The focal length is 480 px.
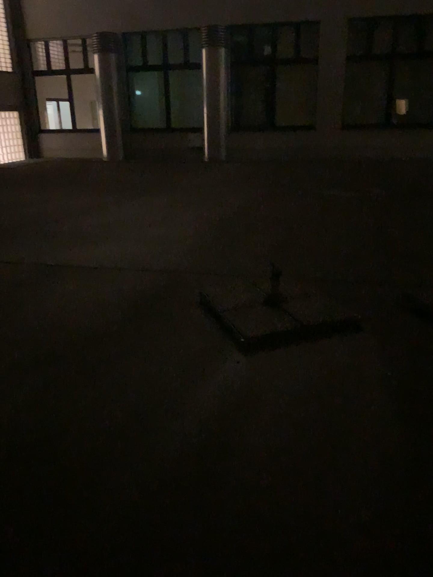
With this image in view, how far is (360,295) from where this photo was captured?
367cm

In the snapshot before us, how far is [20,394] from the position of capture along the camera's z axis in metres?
2.56

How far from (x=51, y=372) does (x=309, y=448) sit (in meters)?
1.52

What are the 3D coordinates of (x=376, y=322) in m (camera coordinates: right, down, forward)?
(1.09, 0.27, 3.24)

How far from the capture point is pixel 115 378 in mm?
2676

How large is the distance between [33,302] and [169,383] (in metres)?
1.64

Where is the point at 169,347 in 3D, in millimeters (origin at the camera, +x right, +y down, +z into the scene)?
(-290, 406, 2994)

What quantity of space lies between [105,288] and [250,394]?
1.87 meters

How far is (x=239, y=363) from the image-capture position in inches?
110

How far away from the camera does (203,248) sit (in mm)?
4926

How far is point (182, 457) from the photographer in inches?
81.3

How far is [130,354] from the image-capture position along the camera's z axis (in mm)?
2926

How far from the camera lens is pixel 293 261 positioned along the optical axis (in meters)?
4.45

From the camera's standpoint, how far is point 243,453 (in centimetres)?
208

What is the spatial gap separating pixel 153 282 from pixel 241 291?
852 mm

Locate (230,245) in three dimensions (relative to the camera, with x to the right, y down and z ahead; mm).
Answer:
(150, -379, 4977)
